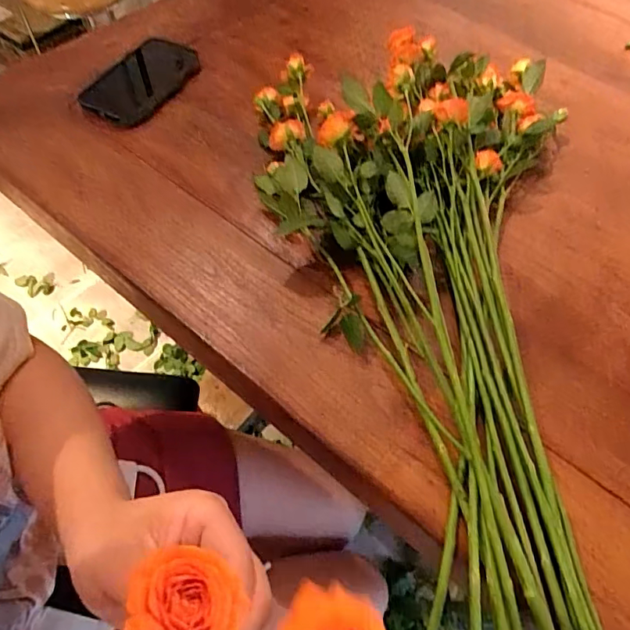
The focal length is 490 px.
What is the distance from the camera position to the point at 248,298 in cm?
43.2

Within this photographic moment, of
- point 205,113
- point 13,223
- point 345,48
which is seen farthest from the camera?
point 13,223

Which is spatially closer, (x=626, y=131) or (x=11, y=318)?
(x=11, y=318)

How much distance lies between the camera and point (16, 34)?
4.838ft

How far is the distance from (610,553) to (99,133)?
0.608m

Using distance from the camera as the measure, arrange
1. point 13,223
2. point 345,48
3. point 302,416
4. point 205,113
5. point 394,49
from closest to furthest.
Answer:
point 302,416, point 394,49, point 205,113, point 345,48, point 13,223

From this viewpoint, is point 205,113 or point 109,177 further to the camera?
point 205,113

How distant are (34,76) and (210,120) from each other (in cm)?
21.5

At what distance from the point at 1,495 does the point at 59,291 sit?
106.1 centimetres

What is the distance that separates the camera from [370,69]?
0.635 m

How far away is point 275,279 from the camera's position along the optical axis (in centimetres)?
44.5

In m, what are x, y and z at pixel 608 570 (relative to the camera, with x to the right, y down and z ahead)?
(0.201, 0.175, 0.334)

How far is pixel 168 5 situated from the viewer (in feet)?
2.095

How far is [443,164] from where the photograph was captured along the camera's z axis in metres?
0.451

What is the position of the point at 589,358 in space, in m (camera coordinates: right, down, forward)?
(0.240, 0.038, 0.426)

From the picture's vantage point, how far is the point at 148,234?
46.3cm

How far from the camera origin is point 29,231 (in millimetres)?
1421

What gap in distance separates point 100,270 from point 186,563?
373mm

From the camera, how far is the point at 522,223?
1.613 feet

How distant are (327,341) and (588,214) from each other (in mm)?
316

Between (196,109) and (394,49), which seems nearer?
(394,49)

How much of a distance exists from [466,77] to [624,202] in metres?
0.213

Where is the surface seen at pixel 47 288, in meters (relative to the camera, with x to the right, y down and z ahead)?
(-0.700, -0.069, 1.277)
